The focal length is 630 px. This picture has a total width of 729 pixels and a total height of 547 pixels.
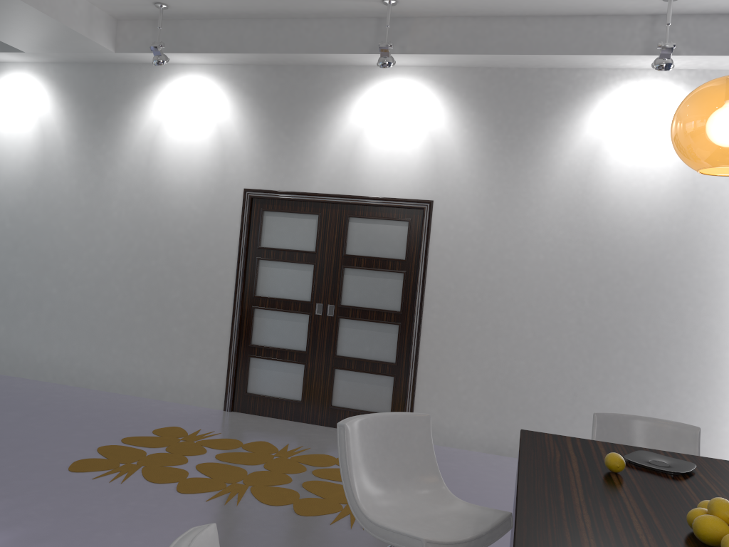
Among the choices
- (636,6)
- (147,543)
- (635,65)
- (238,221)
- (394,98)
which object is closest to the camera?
(147,543)

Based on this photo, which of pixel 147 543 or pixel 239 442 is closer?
pixel 147 543

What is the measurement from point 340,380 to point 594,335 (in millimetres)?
2171

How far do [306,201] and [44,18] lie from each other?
257 cm

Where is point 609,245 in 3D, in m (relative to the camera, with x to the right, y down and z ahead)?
(1.94, -0.22, 5.02)

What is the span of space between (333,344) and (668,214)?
2939mm

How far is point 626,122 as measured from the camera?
500cm

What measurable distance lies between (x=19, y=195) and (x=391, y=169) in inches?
153

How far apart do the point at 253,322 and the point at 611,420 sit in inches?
136

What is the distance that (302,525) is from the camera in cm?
345

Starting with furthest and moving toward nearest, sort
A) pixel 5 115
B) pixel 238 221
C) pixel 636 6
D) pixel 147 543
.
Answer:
pixel 5 115 > pixel 238 221 > pixel 636 6 > pixel 147 543

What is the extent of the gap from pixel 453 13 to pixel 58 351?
4878mm

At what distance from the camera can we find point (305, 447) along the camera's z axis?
16.1ft

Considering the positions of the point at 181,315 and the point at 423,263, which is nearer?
the point at 423,263

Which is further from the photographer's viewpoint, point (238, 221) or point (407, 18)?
point (238, 221)

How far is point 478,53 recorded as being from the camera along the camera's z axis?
500 cm

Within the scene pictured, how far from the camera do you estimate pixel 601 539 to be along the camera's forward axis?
5.42 feet

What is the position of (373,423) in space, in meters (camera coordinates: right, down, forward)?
(0.04, 0.64, 2.70)

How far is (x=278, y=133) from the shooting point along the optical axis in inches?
226

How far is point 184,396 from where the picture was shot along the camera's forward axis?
594cm

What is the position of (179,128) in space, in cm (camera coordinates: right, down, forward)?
(-175, -138, 600)

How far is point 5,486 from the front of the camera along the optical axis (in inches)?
142

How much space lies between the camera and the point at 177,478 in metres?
3.97
